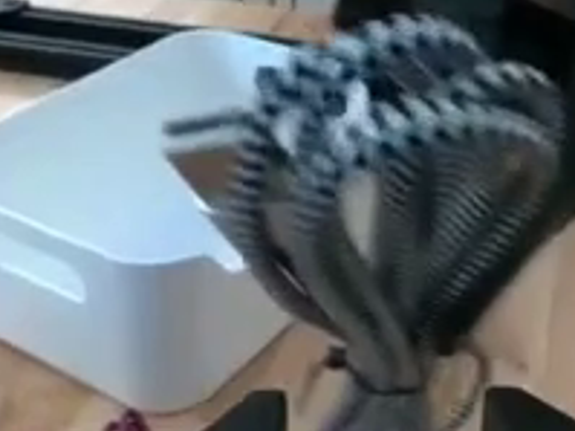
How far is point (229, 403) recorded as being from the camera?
38.5 cm

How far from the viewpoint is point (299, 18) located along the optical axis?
0.750 metres

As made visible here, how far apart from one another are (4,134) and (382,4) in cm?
27.6

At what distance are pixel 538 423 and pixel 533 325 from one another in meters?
0.355

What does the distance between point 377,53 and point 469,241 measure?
0.026 metres

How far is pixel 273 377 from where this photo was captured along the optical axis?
1.310 ft

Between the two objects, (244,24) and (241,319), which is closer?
(241,319)

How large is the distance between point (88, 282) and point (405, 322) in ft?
0.807

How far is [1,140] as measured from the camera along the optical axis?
417mm

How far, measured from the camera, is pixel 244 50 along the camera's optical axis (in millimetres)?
510

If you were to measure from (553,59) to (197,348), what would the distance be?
214mm

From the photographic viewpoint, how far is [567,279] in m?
0.467

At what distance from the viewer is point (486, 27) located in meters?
0.165

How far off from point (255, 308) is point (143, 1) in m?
0.457

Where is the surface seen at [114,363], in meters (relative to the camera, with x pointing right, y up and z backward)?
(-0.069, -0.059, -0.371)

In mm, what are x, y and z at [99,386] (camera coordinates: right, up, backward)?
(-78, -71, -387)

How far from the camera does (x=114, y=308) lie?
350 mm

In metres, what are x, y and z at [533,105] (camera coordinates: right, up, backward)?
(0.030, 0.013, -0.114)

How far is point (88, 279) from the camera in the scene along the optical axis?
0.349m
